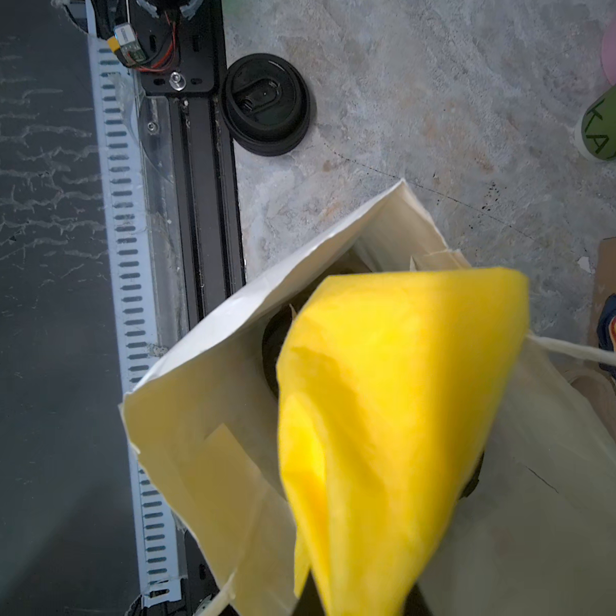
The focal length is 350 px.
1. Measure the width of the black lid from the image. Use a full sentence.
The physical width of the black lid comes out to 3.5 inches.
2. Find the depth of the black lid. Use a full sentence.
Seen from the camera, the black lid lies at a depth of 13.5 inches.
